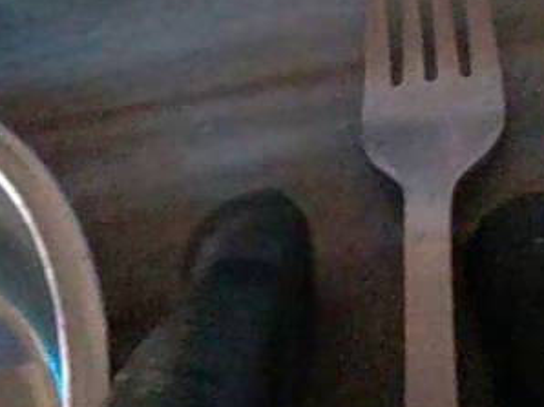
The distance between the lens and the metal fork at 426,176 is 4.4 inches.
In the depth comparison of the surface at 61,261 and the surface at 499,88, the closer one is the surface at 61,261.
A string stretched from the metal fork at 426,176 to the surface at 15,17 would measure 4.3 inches.
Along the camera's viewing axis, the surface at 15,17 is 6.8 inches out.
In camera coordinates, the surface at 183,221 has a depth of 4.8 inches.
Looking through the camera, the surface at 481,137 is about 4.4 inches away.
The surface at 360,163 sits 4.6 inches from the camera.
